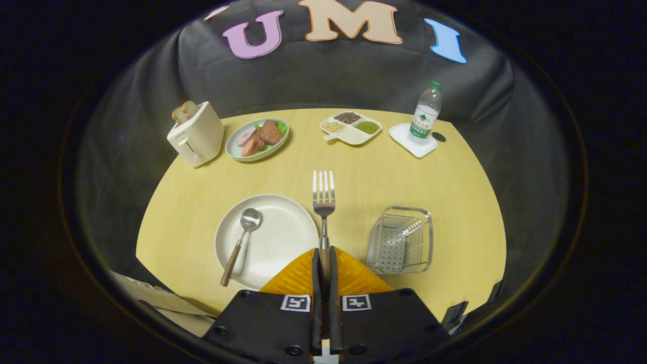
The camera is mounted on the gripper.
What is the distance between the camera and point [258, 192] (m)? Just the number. 0.367
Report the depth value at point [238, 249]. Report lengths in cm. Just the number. 25.1
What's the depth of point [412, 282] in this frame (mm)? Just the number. 228
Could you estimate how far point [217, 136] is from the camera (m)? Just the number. 0.460
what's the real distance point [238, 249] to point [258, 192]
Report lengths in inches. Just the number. 6.5
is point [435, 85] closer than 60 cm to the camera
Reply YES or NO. YES
